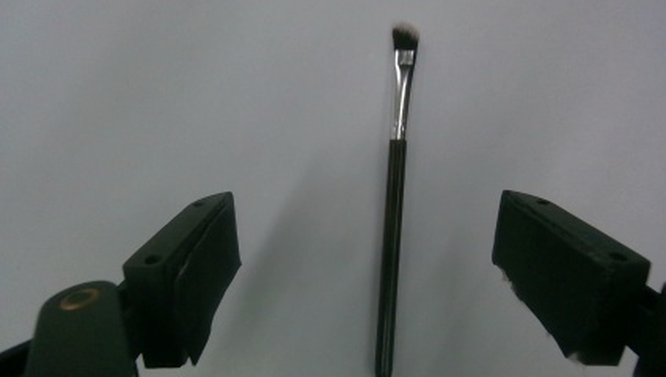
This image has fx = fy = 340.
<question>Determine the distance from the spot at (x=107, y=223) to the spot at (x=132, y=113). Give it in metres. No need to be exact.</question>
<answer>Somewhere around 0.05 m.</answer>
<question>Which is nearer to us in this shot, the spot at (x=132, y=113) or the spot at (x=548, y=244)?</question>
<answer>Pretty sure it's the spot at (x=548, y=244).</answer>
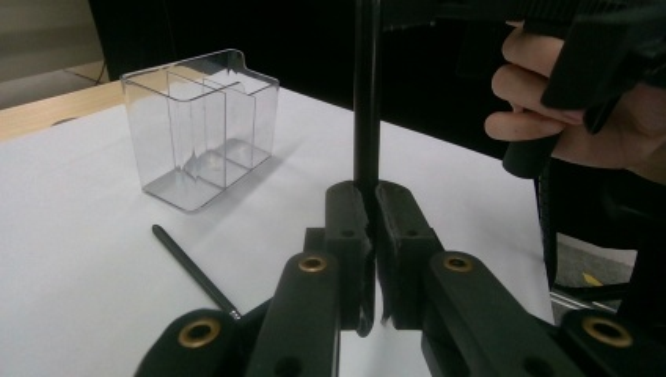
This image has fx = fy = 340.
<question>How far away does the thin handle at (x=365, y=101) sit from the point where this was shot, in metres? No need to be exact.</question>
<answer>It's 0.09 m away.</answer>
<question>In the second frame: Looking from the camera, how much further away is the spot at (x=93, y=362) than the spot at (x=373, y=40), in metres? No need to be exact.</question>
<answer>Roughly 0.10 m farther from the camera.</answer>
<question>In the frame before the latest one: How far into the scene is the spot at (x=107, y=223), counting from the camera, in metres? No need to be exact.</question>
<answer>0.15 m, roughly.</answer>
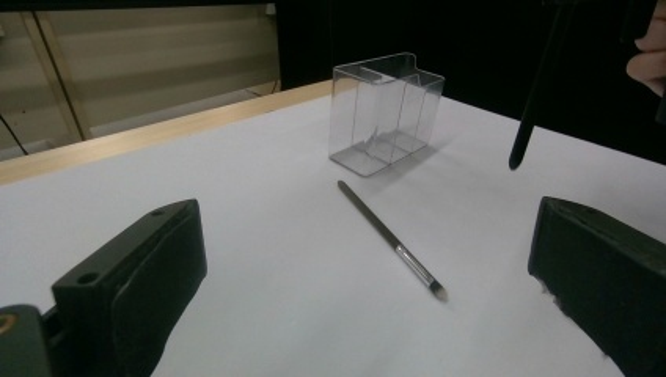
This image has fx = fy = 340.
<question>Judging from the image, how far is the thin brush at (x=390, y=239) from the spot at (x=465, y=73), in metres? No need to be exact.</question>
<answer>That's roughly 0.83 m.</answer>
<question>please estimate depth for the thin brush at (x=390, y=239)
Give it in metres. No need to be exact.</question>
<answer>Somewhere near 0.27 m.</answer>
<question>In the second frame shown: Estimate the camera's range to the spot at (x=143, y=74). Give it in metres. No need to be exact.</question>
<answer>Estimated at 0.25 m.</answer>
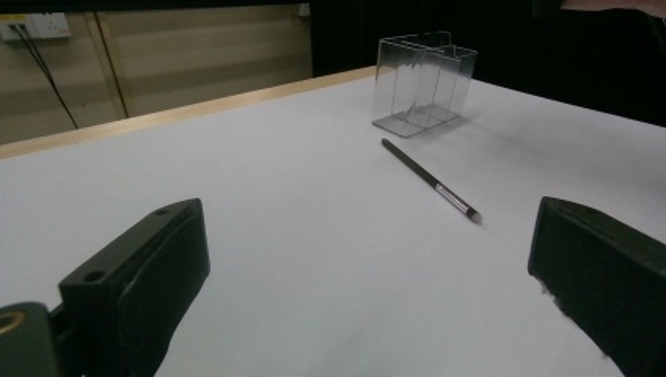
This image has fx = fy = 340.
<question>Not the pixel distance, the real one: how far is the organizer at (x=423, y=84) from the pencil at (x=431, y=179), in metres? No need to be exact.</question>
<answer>They're about 0.12 m apart.</answer>
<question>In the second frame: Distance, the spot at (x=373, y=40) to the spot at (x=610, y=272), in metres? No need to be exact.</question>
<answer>Close to 1.76 m.</answer>
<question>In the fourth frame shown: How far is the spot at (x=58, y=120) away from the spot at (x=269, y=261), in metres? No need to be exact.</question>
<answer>They're about 1.37 m apart.</answer>
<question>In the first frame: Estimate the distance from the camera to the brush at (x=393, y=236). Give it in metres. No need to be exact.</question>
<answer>About 0.15 m from the camera.</answer>
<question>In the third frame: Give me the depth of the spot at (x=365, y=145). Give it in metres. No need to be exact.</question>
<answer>0.34 m.</answer>
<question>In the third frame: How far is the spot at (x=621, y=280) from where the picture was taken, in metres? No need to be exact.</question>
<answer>About 0.07 m.</answer>
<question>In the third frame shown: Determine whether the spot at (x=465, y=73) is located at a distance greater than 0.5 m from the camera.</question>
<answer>Yes.</answer>
